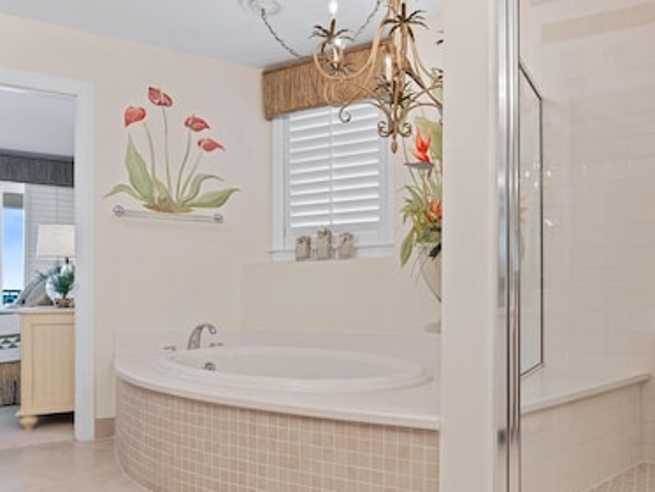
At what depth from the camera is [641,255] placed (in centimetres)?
185

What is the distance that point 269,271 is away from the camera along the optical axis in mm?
3800

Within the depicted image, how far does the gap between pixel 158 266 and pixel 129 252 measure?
0.61 ft

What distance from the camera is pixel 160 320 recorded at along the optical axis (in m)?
3.68

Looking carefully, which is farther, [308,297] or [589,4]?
[308,297]

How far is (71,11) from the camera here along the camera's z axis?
339cm

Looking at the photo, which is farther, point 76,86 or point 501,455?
point 76,86

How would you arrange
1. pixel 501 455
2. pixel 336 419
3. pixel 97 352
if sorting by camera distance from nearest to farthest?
1. pixel 501 455
2. pixel 336 419
3. pixel 97 352

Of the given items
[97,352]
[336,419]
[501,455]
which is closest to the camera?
[501,455]

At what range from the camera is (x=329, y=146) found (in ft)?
12.4

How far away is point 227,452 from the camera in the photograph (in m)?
2.06

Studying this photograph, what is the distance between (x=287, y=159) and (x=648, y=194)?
2.55 meters

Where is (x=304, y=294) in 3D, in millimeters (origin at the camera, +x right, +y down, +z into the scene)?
(-128, 305, 3608)

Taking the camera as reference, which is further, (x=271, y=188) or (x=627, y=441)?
(x=271, y=188)

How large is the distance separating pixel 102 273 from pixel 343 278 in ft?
4.47

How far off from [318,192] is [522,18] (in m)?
2.27

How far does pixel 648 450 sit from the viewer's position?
6.06 ft

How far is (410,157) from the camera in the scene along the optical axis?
324cm

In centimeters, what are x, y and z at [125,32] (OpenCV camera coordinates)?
(-111, -120, 360)

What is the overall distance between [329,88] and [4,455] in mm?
2569

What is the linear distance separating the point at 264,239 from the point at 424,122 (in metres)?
1.63

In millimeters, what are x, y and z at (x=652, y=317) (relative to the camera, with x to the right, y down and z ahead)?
(1149, 250, 1877)

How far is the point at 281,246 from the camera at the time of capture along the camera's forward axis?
3988mm
